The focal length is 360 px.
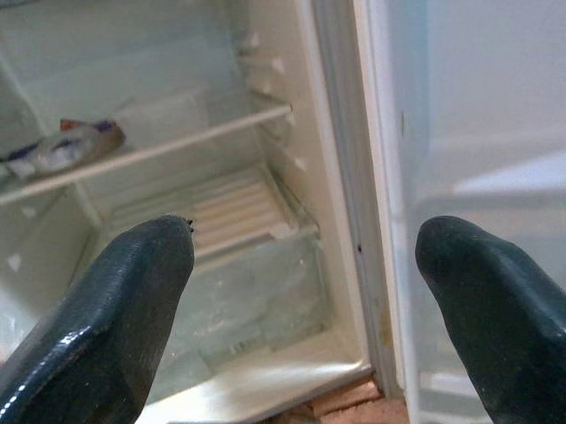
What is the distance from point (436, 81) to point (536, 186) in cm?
10.4

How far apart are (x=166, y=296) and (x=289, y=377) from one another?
0.56 m

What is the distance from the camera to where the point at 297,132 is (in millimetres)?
456

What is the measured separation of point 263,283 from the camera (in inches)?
21.62

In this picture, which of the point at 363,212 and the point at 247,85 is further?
the point at 247,85

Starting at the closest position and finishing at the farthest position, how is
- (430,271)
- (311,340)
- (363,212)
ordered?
(430,271) < (363,212) < (311,340)

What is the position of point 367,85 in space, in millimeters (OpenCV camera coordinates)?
(54, -83, 237)

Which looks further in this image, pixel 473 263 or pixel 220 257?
pixel 220 257

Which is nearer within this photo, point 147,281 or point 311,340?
point 147,281

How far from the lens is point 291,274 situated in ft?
1.83

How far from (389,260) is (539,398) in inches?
10.00

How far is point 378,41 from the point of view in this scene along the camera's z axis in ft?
0.72

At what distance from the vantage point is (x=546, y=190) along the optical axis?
24.5cm

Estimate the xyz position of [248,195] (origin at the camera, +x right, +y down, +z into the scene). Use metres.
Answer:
(-0.062, -0.027, 0.603)

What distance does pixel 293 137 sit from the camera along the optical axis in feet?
1.56

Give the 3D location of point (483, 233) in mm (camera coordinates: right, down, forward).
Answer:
(44, 5, 80)

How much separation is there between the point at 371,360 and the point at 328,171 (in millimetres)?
319

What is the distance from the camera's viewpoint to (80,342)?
0.177ft

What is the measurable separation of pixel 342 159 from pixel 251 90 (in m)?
0.30

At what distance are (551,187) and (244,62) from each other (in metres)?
0.48

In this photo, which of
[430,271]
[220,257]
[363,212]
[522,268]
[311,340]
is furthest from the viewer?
[311,340]

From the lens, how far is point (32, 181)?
1.342 feet

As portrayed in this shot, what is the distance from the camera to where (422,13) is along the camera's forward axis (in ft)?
0.78
